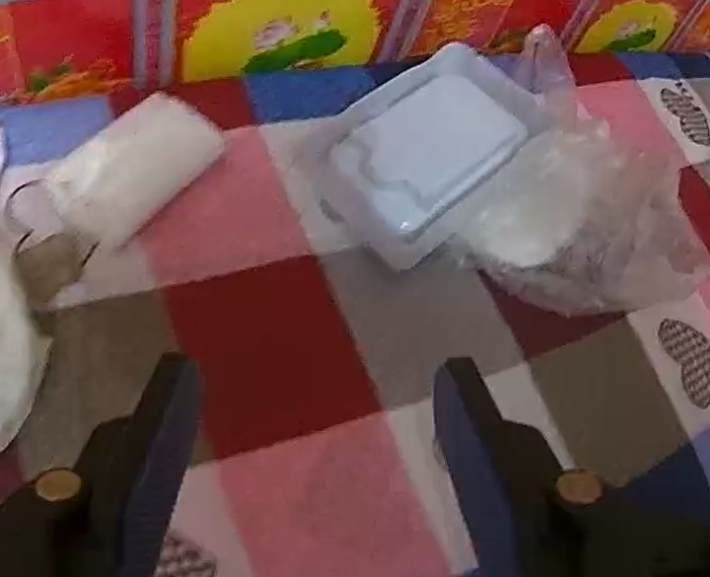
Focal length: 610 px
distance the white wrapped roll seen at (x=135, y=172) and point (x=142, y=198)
around 1.3 centimetres

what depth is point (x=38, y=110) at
around 26.8 centimetres

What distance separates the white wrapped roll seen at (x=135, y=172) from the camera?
around 25.4 centimetres

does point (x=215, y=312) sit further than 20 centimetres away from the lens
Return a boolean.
true

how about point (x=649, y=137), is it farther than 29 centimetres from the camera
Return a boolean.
true

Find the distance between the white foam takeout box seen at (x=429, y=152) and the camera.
around 27.0 centimetres

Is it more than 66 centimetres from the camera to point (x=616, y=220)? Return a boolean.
false

